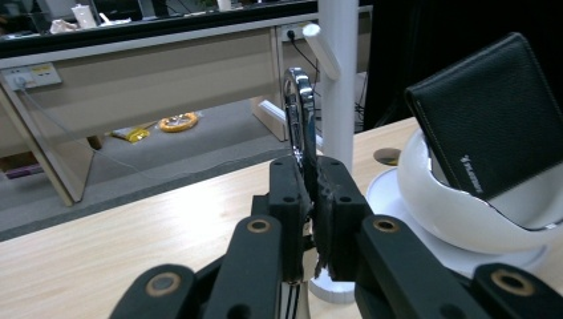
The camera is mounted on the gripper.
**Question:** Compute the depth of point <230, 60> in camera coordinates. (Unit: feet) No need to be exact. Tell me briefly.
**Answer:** Its depth is about 5 ft.

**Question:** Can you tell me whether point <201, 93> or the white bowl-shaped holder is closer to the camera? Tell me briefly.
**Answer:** Looks like the white bowl-shaped holder.

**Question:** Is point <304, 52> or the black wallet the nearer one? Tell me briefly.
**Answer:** That would be the black wallet.

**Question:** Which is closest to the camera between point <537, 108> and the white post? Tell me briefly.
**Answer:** The white post is nearer.

